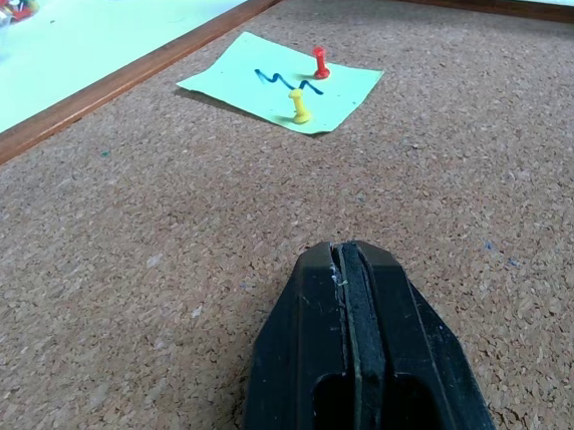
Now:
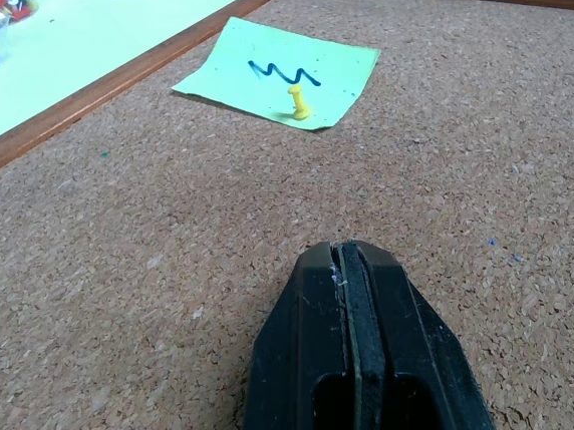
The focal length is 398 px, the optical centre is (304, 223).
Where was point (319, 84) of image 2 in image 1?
[322, 93]
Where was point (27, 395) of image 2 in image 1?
[24, 391]
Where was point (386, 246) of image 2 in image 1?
[385, 248]
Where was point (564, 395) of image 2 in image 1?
[559, 396]
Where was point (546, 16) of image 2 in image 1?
[541, 29]
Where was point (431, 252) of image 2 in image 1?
[428, 255]
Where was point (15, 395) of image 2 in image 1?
[12, 391]
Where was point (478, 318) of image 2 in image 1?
[475, 320]
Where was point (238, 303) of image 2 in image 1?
[237, 302]
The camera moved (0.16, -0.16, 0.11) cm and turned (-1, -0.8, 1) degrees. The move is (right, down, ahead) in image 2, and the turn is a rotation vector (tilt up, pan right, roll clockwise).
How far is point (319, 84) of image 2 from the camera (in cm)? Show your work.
Same point in image 1: (322, 93)
Lens distortion: small
Without the rotation = (322, 93) rotated by (1, 0.8, -1) degrees = (325, 85)
Disparity in x = 325 - 319 = 6 px, too small to triangulate
Estimated depth ≈ 17.5 cm
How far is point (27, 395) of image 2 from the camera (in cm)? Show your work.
Same point in image 1: (24, 391)
Lens distortion: too large to triangulate
Estimated depth ≈ 9.3 cm
